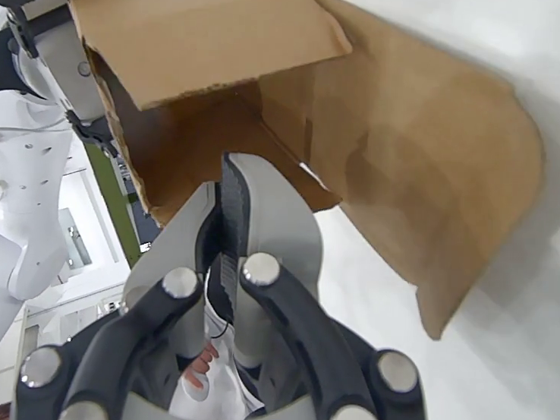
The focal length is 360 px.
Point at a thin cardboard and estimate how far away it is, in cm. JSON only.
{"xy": [216, 55], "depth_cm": 11.0}
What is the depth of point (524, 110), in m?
0.069
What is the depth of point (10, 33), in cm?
24.1
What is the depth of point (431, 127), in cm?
9.4
